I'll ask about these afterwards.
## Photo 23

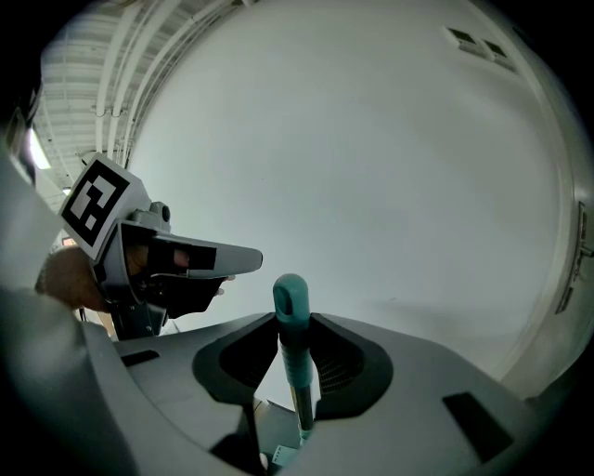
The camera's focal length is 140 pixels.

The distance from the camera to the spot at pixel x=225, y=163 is 303 mm.
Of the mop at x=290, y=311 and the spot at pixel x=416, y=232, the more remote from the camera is the spot at pixel x=416, y=232.
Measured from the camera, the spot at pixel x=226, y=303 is 422 mm away.
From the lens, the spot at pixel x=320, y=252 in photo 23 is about 251 mm away.
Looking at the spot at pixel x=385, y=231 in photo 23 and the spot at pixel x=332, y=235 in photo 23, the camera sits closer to the spot at pixel x=385, y=231 in photo 23.
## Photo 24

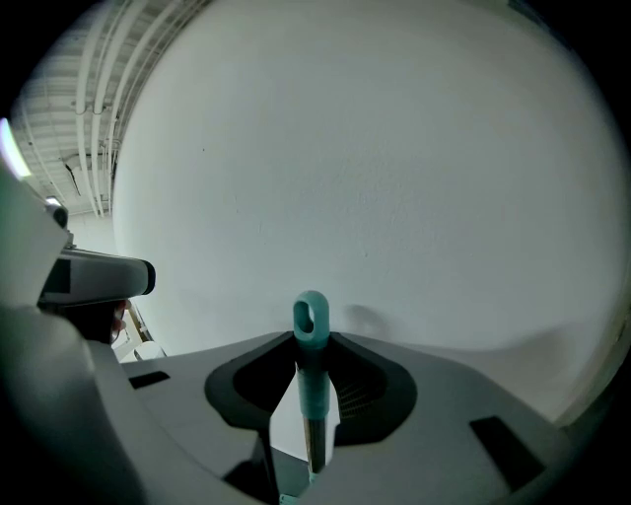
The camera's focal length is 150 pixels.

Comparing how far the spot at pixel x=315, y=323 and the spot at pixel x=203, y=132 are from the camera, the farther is the spot at pixel x=203, y=132.
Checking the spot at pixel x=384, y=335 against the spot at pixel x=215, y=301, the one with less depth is the spot at pixel x=384, y=335.
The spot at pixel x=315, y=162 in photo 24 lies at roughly 86 mm from the camera.
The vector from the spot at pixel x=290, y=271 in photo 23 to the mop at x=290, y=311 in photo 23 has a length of 195 mm.
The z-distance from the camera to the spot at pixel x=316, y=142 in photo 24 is 83 mm.
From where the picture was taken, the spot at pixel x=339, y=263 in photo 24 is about 95 mm away.
